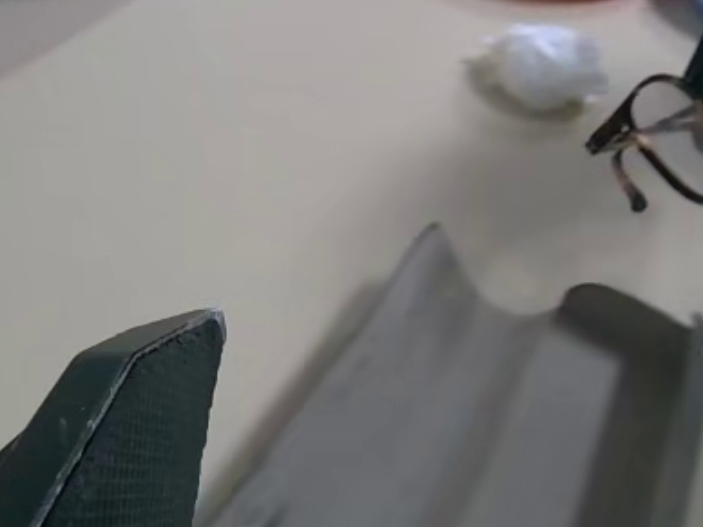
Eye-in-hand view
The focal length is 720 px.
Operator: Can I get the width of the crumpled white wad? (Unit: centimeters) Digits only.
Robot: 4.9
Operator: how far away is the crumpled white wad from the camera in this shot
(Unit: centimeters) Digits only.
Robot: 37.2
